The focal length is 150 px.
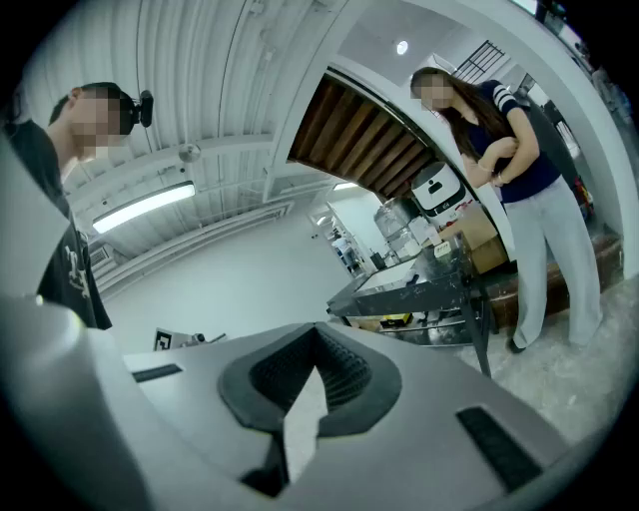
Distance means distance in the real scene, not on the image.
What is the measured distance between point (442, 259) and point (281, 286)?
8.076ft

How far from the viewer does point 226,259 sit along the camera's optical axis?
7.781 feet

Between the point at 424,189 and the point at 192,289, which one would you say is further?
the point at 192,289

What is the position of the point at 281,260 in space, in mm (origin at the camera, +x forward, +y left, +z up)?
(2815, 724, -214)

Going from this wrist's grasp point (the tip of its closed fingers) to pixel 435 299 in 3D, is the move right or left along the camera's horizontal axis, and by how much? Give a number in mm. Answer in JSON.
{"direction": "right", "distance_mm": 497}

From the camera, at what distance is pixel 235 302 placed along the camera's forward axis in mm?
2167

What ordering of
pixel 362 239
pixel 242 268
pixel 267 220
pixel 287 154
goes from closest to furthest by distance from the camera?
pixel 287 154
pixel 242 268
pixel 267 220
pixel 362 239

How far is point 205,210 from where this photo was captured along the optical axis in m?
2.050

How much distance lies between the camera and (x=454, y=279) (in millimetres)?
438

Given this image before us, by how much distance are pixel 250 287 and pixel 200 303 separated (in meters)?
0.848

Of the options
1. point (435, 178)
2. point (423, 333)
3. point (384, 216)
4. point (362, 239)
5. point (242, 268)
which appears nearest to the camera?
point (423, 333)

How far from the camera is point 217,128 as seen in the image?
45.87 inches

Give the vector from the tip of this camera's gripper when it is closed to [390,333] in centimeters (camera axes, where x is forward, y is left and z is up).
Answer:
(95.8, -59.1, -63.2)

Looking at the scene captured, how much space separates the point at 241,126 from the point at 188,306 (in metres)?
2.594

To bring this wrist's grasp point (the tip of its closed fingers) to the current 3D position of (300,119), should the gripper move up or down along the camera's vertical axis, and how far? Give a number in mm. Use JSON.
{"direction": "up", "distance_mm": 1558}

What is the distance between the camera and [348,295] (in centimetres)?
104.3

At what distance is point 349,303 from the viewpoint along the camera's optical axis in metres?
1.010

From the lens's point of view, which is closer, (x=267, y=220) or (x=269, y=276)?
(x=269, y=276)

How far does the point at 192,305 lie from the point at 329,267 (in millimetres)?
2633

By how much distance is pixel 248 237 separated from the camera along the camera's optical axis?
2.719 m

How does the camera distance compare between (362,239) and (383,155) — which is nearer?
(383,155)

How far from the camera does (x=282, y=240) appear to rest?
9.872ft

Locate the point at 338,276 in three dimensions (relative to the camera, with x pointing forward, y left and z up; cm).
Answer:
(321.4, -43.2, -59.0)

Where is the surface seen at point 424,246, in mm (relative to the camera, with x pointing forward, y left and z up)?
(1091, -870, 31)

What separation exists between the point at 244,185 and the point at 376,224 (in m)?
2.187

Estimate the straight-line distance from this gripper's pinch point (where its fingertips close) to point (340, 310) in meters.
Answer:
1.142

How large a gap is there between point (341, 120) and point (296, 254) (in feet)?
7.856
